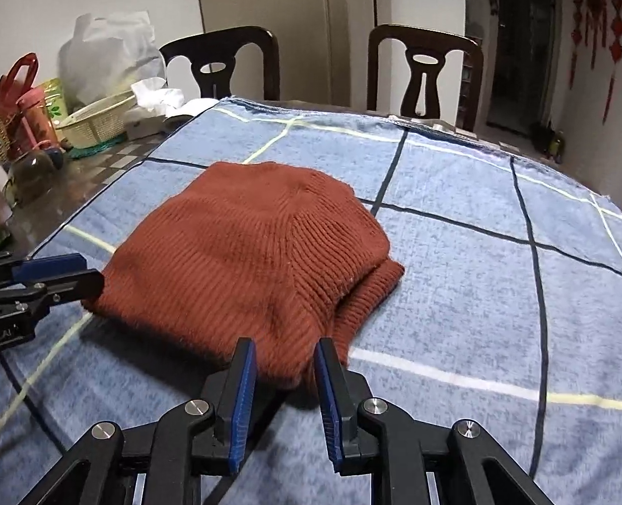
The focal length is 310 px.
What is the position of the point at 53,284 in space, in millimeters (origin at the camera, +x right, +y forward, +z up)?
(-148, 134, -17)

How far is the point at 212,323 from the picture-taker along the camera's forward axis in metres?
0.151

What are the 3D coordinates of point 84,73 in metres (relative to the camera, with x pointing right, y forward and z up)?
(-0.566, 0.544, 0.482)

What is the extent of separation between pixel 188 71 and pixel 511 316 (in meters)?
0.936

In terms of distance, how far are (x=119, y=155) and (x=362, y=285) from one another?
0.494m

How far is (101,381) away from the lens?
6.10 inches

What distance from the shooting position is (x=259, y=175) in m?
0.280

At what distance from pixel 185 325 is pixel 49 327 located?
15.2 cm

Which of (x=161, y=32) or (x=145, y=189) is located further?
(x=161, y=32)

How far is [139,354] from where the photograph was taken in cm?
17.2

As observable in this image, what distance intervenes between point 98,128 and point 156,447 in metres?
0.628

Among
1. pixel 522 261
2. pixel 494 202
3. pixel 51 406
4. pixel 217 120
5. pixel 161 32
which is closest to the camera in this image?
pixel 51 406

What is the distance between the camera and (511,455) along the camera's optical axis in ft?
0.387

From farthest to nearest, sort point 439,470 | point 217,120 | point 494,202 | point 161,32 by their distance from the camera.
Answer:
point 161,32 → point 217,120 → point 494,202 → point 439,470

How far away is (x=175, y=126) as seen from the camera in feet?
1.540

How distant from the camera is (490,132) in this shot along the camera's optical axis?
259.6 centimetres

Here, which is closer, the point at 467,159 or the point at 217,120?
the point at 467,159

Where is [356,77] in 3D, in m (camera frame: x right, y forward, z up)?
(0.168, 0.948, 0.604)

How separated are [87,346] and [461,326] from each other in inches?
10.30

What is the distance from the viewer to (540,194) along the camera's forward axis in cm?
30.5

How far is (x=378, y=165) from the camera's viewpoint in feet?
1.101

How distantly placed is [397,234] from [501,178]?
19.4 cm

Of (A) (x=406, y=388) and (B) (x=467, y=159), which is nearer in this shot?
(A) (x=406, y=388)
